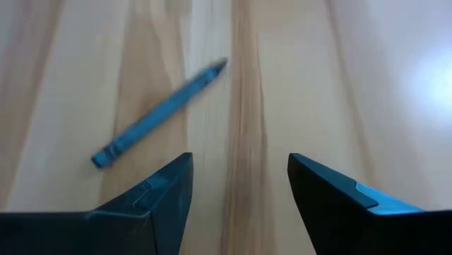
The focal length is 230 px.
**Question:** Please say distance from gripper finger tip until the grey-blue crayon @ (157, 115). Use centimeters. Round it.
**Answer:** Approximately 5cm.

